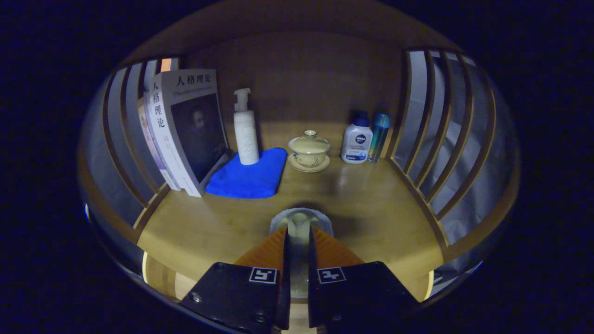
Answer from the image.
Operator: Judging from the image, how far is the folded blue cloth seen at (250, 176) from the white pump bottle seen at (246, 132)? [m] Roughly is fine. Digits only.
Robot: 0.10
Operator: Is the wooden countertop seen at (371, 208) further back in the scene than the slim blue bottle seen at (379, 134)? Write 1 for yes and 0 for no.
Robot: 0
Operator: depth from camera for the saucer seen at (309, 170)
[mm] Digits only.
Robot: 283
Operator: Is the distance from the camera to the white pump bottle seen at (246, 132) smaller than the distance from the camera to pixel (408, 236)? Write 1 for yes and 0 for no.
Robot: 0
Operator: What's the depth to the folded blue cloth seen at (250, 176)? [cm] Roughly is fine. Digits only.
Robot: 25
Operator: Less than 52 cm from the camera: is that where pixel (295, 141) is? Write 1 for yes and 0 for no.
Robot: 1
